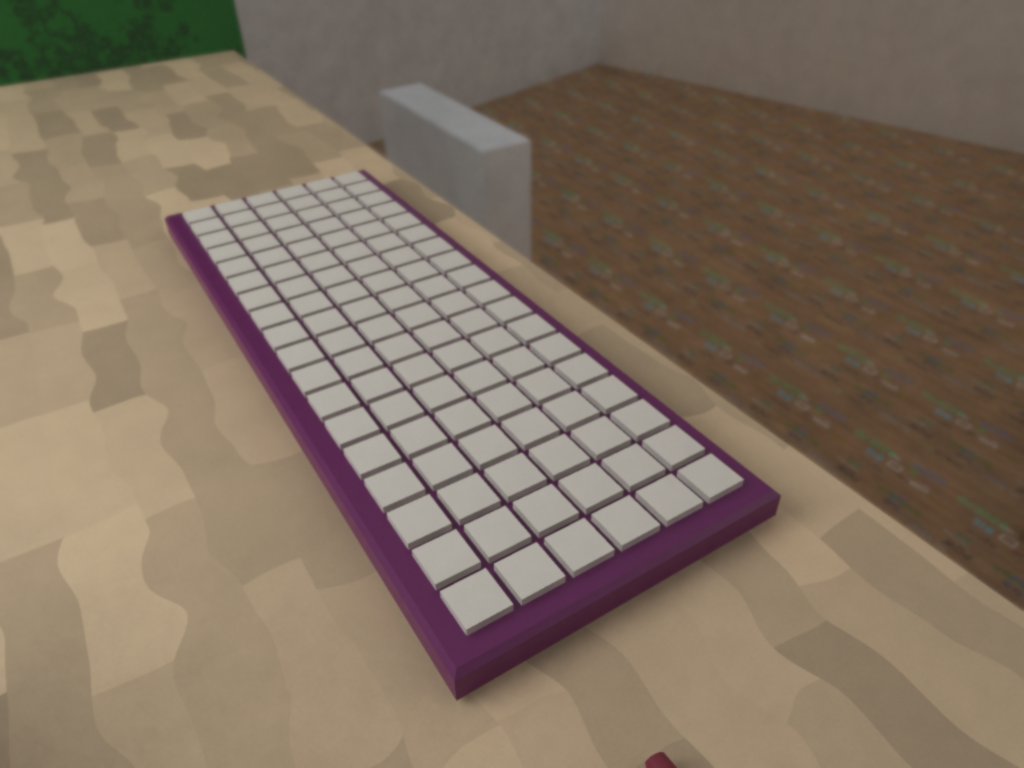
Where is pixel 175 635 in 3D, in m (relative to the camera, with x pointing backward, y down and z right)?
(-0.238, 0.079, -0.105)

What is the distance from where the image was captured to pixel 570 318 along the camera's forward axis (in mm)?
380

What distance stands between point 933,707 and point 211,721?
0.671 feet

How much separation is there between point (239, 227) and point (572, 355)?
221 mm

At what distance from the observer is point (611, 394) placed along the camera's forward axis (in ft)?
0.996

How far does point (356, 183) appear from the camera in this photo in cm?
48.1

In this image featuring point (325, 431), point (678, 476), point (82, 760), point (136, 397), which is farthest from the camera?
point (136, 397)

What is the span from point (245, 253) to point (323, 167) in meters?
0.164

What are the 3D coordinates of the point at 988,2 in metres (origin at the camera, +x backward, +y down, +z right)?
(-2.620, -1.315, 1.643)

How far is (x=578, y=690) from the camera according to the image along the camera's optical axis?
0.221 meters

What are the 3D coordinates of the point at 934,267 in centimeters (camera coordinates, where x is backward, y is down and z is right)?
(-210.4, -32.2, 117.0)

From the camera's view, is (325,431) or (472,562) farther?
(325,431)

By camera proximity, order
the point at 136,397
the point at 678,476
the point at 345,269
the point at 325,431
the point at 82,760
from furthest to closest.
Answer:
the point at 345,269 → the point at 136,397 → the point at 325,431 → the point at 678,476 → the point at 82,760

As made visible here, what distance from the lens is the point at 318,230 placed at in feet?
1.396

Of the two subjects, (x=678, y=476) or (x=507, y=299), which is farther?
(x=507, y=299)

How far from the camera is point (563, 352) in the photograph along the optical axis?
1.073 feet

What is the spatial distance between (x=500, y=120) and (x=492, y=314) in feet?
9.776

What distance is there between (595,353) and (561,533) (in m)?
0.107

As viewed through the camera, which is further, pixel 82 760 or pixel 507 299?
pixel 507 299

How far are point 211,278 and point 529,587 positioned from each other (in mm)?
254

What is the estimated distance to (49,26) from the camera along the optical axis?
71.7 cm

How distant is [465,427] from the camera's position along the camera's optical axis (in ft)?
0.948

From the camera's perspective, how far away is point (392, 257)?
0.399 metres
